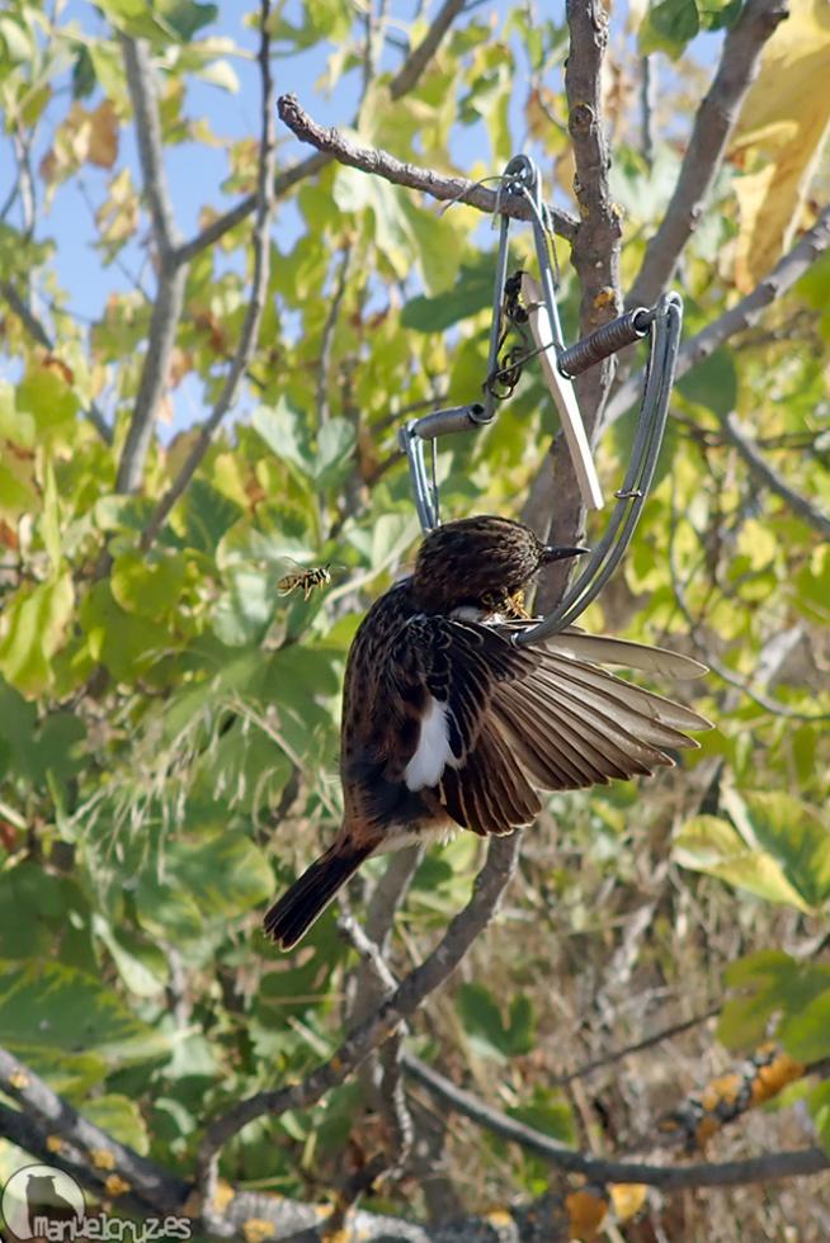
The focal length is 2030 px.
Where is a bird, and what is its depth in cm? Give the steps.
Location: (477, 709)
Opposite edges: (264, 922), (584, 549)
Size in the image = √((584 - 264)² + (922 - 549)²) = 491 px
Real size ≈ 11.5 cm
Depth = focal length × real size / size in the image = 2030 × 11.5 / 491 = 47.5 cm
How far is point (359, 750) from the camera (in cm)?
53.4
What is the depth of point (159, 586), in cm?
68.8
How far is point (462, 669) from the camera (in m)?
0.472
